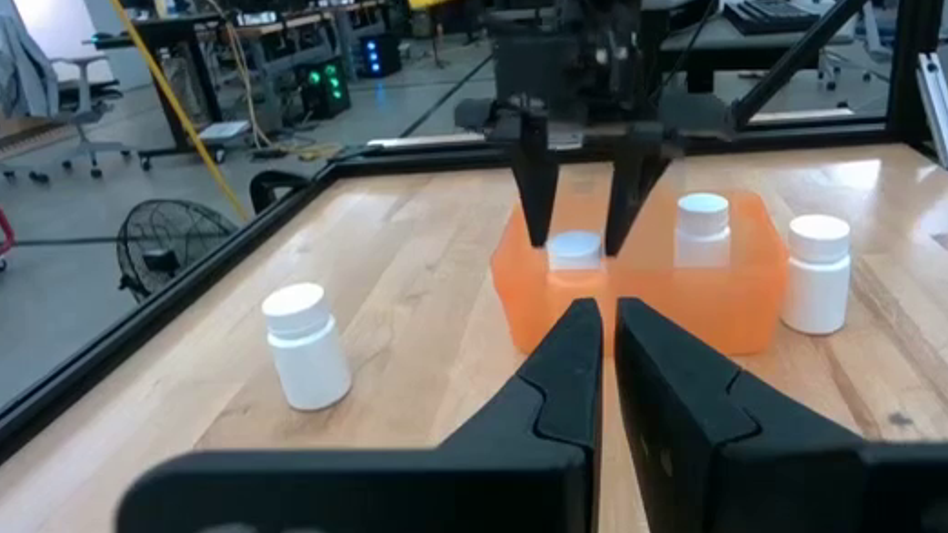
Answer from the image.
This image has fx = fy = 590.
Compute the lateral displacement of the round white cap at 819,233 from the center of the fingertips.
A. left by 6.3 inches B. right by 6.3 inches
B. right by 6.3 inches
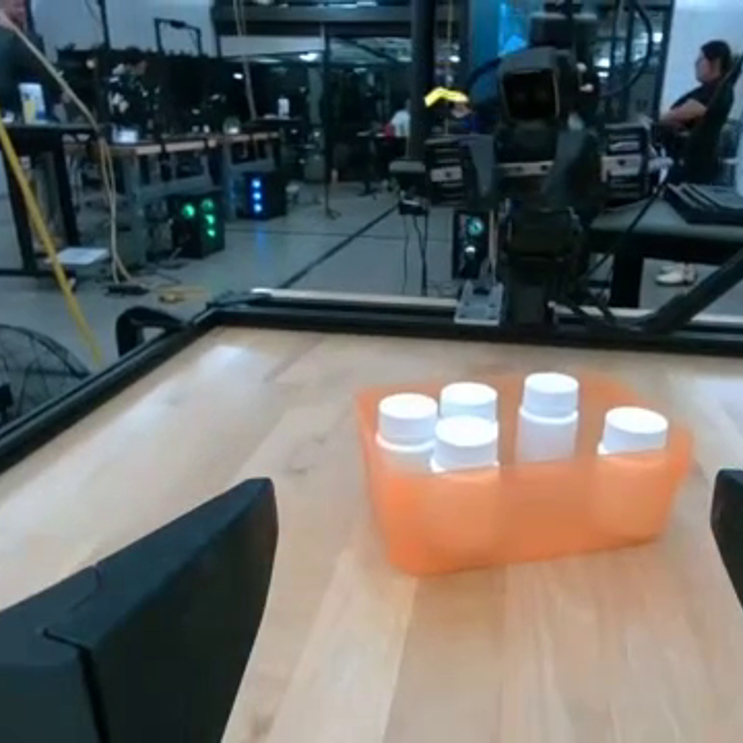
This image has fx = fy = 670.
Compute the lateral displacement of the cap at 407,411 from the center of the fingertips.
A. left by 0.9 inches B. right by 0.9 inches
A. left by 0.9 inches
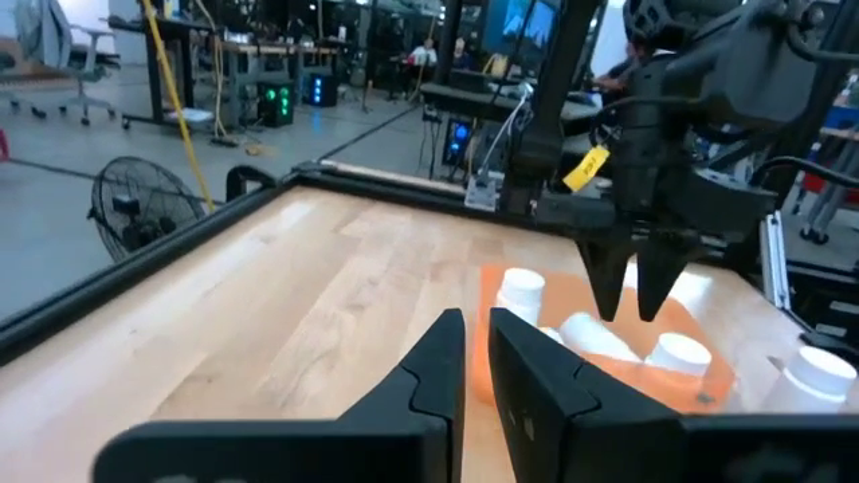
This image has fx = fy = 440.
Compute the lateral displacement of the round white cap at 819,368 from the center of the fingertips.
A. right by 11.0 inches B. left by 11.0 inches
A. right by 11.0 inches
